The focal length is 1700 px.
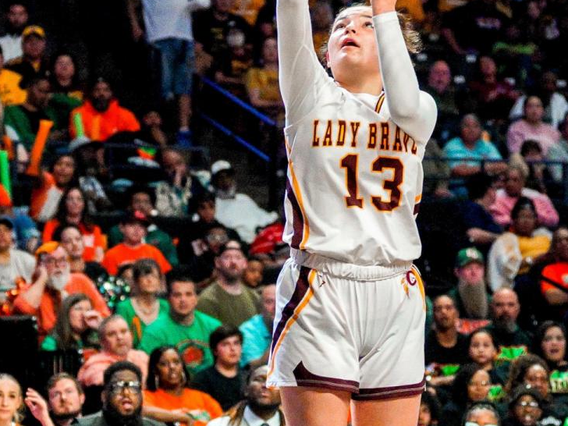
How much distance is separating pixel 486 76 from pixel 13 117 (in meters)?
5.23

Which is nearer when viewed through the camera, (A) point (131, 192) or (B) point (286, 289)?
(B) point (286, 289)

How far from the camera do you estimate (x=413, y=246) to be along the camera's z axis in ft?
17.6

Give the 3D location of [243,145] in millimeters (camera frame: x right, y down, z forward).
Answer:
(-416, -687, 17388)

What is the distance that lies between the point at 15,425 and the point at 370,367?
538 centimetres

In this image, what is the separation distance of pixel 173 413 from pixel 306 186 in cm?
611

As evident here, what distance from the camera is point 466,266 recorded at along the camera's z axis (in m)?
13.8

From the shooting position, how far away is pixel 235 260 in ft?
42.6

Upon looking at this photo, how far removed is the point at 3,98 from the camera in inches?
618

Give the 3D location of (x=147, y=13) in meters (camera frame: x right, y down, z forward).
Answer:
(-1.39, -2.02, 17.34)

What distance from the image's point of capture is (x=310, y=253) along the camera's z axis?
528cm

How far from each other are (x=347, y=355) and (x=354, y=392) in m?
0.13

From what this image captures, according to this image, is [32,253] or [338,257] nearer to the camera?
[338,257]

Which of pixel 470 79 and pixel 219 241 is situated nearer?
pixel 219 241

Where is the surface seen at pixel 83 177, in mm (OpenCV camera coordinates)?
(-1702, -302, 14546)

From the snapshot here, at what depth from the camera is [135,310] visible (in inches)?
482

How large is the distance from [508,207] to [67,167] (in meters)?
4.07

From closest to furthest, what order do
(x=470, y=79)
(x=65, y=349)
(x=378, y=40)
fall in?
(x=378, y=40) → (x=65, y=349) → (x=470, y=79)

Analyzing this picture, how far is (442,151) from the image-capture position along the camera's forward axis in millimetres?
16319

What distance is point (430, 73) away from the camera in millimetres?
17469

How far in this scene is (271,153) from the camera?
16.2 meters

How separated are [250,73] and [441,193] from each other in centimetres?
262

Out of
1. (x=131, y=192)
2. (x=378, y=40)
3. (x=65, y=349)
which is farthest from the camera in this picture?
(x=131, y=192)
